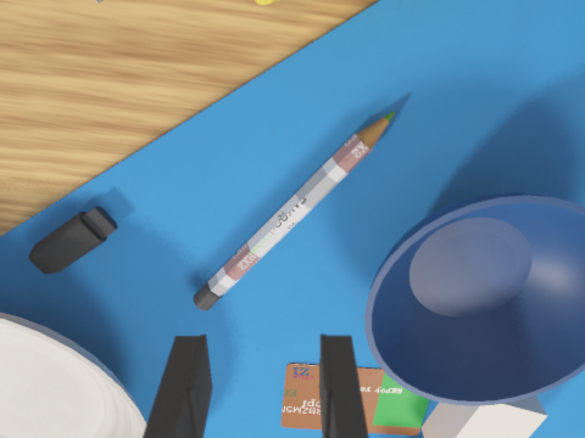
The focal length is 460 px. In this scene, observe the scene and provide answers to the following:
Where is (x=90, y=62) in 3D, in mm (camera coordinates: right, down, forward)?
(-83, -64, 188)

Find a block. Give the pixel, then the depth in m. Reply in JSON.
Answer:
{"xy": [485, 420], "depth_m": 0.245}

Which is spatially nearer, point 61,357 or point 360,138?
point 360,138

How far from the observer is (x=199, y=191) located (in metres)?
0.212

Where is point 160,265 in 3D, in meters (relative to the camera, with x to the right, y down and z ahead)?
(-0.067, 0.024, 0.231)

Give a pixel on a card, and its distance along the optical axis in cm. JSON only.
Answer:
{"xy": [378, 396], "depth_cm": 27.3}

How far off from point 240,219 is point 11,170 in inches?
4.24

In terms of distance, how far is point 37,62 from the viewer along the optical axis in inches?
7.39

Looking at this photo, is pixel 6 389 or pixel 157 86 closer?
pixel 157 86

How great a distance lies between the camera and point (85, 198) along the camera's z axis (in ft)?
0.703

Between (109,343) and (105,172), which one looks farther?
(109,343)

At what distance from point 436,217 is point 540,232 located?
6.6cm

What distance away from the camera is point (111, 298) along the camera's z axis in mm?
241

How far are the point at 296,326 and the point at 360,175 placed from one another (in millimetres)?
92

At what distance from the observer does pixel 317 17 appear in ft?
0.591

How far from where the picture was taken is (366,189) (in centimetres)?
21.2

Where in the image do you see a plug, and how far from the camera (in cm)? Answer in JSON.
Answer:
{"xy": [72, 240], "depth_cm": 21.3}

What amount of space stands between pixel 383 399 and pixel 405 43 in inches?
7.83

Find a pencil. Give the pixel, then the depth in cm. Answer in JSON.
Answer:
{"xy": [291, 213], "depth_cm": 20.6}

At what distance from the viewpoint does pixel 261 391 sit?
0.272 m

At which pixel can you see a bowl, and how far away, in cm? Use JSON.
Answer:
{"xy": [500, 298], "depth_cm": 23.5}

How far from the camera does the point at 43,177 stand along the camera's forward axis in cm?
21.1
